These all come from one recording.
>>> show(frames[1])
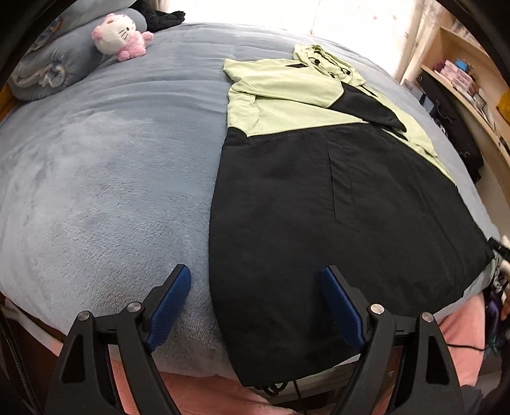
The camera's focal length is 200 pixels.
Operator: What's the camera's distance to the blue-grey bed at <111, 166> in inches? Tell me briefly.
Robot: About 6.7 in.
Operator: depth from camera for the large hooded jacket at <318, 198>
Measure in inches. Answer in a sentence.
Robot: The camera is 6.3 in from the large hooded jacket at <318, 198>.
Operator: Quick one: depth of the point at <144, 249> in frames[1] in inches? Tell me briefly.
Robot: 5.4 in.
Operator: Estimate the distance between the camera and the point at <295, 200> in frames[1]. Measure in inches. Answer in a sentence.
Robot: The camera is 6.2 in from the point at <295, 200> in frames[1].
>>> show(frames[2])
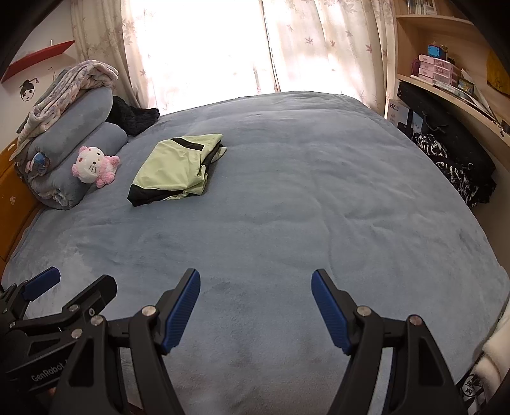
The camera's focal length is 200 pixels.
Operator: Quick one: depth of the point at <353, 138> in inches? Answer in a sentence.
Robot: It's about 22.1 in away.
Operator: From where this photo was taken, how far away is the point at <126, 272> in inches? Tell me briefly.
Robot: 13.2 in or so.
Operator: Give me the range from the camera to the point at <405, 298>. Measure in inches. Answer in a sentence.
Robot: The camera is 8.7 in from the point at <405, 298>.
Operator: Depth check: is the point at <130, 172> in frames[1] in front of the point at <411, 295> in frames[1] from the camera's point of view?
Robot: Nope.
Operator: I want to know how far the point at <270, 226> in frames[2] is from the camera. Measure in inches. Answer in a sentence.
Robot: The point at <270, 226> in frames[2] sits about 14.6 in away.
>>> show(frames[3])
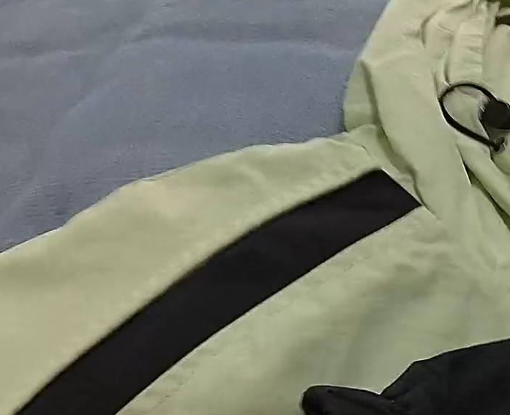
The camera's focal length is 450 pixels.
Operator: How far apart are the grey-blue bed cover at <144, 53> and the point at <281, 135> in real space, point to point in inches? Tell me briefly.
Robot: Estimated: 5.3 in.
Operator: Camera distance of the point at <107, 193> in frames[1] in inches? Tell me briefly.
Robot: Roughly 6.1 in.
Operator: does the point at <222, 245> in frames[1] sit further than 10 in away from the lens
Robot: Nope.
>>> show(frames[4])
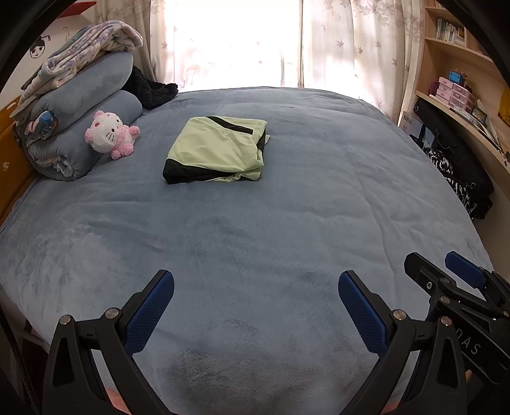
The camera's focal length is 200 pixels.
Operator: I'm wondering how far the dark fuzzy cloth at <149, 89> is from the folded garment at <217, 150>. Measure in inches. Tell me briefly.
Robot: About 33.0 in.
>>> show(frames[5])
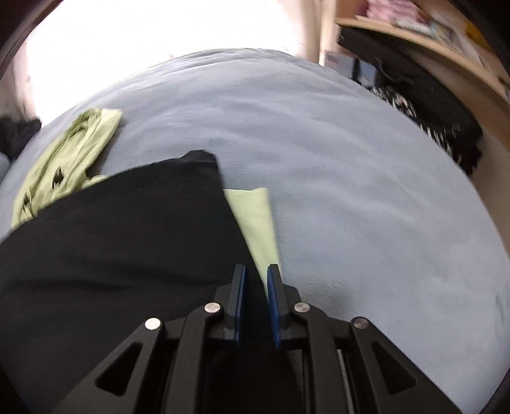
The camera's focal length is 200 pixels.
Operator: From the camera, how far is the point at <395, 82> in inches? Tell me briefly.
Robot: 16.4 in or so.
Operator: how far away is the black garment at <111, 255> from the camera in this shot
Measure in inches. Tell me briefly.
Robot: 4.4 in from the camera.
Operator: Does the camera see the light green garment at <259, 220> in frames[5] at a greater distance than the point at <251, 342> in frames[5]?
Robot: Yep.
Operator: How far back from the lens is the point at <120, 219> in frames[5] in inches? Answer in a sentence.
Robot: Its depth is about 5.2 in.
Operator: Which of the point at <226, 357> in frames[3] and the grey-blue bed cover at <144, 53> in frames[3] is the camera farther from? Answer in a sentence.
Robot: The grey-blue bed cover at <144, 53> in frames[3] is the more distant one.
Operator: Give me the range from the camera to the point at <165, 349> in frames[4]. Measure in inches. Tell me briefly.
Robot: Approximately 8.4 in.
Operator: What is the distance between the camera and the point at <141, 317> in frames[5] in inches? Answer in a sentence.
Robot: The depth is 3.8 in.
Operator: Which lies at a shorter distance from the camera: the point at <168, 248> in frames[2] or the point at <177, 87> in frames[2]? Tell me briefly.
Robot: Going with the point at <168, 248> in frames[2].
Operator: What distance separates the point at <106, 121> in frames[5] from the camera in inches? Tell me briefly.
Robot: Approximately 8.7 in.
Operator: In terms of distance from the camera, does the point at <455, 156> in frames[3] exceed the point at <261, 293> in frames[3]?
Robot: Yep.
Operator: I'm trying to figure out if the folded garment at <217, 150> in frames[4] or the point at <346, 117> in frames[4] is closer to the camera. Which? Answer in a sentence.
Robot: I'd say the folded garment at <217, 150> in frames[4].
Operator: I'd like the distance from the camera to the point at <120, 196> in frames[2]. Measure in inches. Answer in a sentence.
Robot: Its depth is about 20.8 in.
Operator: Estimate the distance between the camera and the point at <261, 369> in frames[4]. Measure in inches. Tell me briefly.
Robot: About 8.0 in from the camera.
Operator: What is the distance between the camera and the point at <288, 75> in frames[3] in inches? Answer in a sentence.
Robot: That's 9.2 in.
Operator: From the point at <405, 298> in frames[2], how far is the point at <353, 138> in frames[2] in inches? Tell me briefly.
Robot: About 21.0 in.
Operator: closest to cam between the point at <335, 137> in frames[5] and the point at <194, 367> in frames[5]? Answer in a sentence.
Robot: That's the point at <194, 367> in frames[5].
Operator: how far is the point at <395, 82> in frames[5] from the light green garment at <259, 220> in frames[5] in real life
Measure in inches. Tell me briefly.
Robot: 28.5 in or so.
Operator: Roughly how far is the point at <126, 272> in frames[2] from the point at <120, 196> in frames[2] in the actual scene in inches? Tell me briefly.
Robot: Around 12.6 in.
